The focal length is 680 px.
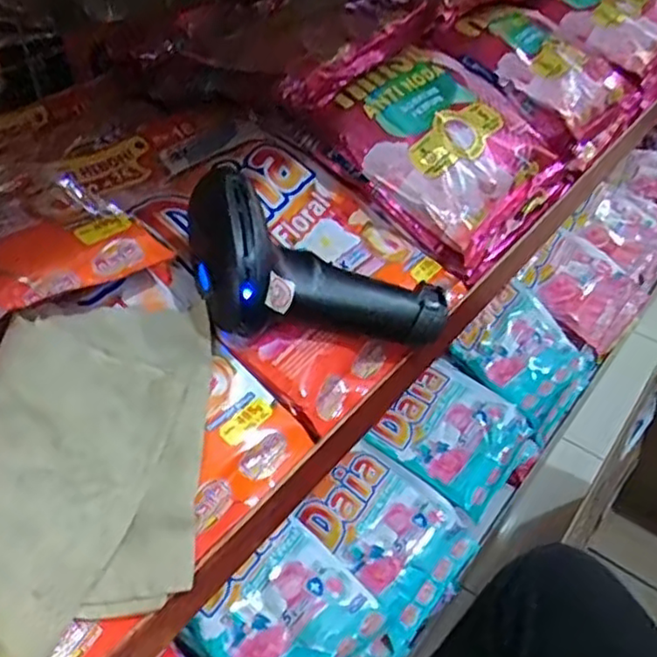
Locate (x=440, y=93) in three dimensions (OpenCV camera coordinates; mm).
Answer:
(90, -189, 546)

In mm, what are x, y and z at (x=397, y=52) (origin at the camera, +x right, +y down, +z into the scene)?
(57, -225, 554)

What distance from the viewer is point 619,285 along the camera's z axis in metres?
1.011

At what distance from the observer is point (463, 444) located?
31.67 inches

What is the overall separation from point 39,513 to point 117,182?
252 millimetres

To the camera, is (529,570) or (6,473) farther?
(529,570)

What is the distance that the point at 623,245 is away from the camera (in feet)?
3.491

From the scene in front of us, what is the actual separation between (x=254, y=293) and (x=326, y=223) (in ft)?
0.434

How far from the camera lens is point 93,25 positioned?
759 millimetres

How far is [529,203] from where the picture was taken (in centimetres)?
56.9

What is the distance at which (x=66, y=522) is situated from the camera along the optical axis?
0.315 meters

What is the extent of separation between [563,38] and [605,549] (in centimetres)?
94.1

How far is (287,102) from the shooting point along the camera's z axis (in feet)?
1.650

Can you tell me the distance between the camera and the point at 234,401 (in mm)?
385

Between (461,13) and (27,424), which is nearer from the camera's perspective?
(27,424)

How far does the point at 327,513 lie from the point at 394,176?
415 mm

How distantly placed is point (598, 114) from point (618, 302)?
0.428 metres

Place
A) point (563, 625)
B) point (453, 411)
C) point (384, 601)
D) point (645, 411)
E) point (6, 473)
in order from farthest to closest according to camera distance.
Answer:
point (645, 411), point (453, 411), point (384, 601), point (563, 625), point (6, 473)

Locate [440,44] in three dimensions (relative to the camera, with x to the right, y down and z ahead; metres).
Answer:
(0.096, -0.243, 0.581)

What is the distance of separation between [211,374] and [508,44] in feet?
1.446

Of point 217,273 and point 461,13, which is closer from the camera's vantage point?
point 217,273

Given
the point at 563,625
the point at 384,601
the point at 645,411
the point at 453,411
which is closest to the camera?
the point at 563,625

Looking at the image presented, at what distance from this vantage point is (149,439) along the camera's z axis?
1.160 ft
